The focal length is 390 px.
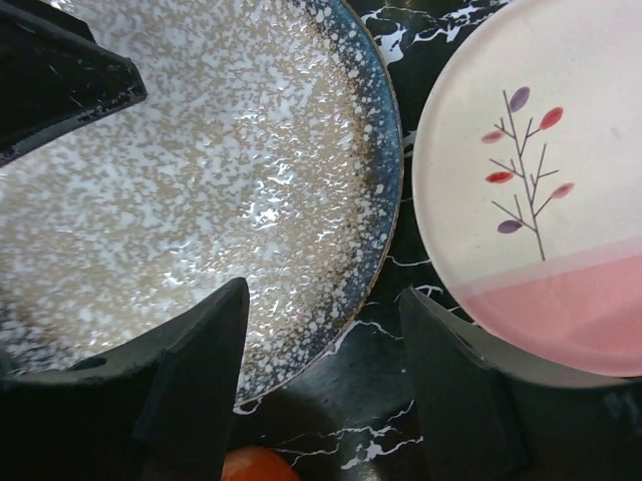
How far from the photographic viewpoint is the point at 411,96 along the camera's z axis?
0.726ft

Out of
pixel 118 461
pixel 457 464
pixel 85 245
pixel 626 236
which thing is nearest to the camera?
pixel 118 461

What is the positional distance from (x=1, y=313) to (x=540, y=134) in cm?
32.2

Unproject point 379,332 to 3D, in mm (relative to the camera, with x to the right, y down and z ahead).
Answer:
(32, 51, 227)

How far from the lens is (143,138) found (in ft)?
0.748

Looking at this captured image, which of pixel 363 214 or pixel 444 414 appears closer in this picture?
pixel 444 414

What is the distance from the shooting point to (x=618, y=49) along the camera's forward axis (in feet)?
0.667

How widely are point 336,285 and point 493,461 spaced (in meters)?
0.148

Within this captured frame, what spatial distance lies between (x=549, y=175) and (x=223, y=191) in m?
0.179

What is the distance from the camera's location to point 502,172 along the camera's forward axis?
0.210 m

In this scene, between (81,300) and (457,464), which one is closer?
(457,464)

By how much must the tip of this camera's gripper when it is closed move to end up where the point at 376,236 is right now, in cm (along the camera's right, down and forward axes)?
(2.9, -2.3, 5.8)

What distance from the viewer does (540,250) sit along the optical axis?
0.209m

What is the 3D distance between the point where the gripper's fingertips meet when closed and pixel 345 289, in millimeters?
64

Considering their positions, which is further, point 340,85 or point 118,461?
point 340,85

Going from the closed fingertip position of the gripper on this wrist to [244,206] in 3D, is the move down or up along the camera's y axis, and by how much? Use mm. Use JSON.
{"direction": "up", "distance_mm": 41}

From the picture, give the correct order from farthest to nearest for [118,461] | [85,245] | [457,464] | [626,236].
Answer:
[85,245] > [626,236] > [457,464] > [118,461]

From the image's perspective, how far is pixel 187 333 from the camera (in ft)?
0.311

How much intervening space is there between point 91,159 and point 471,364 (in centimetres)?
24.0

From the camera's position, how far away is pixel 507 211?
21.1cm

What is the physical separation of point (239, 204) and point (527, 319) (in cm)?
16.8

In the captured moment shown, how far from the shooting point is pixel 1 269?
9.23 inches

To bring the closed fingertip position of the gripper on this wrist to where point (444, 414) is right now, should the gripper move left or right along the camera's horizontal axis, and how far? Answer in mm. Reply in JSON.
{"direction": "right", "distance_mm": 30}

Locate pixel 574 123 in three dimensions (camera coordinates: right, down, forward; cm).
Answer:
(13.2, -6.4, 20.5)

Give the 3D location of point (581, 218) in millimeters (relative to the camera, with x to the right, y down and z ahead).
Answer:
(136, -14, 206)

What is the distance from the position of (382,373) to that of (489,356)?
15.5cm

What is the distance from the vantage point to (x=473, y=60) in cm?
20.8
